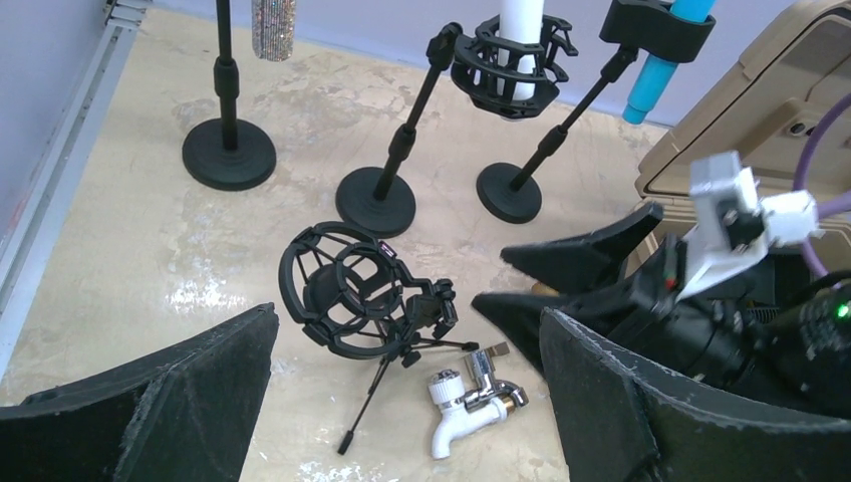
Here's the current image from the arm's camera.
The Euclidean distance from the gripper fingertips to the white microphone at (x=279, y=25) is 36.3 centimeters.
The gap between the jaw tips and the white tap at (x=462, y=422) is about 36.3 centimeters.
